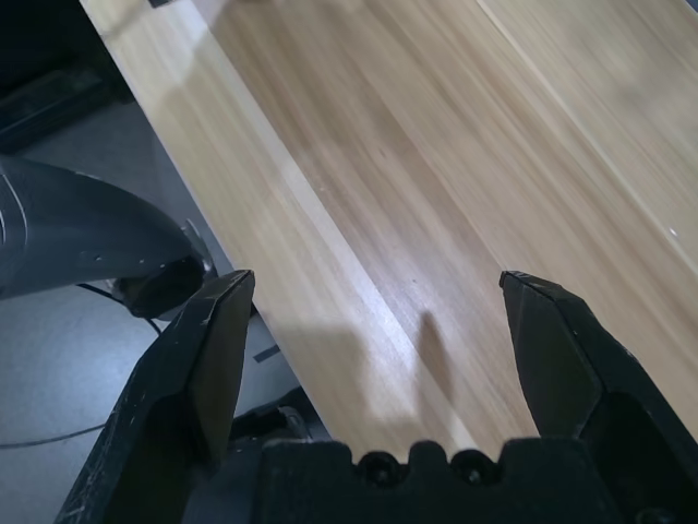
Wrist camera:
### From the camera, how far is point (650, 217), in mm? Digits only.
209

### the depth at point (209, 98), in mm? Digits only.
225

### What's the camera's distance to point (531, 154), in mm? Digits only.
217

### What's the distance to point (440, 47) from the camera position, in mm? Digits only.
231

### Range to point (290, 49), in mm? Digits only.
232

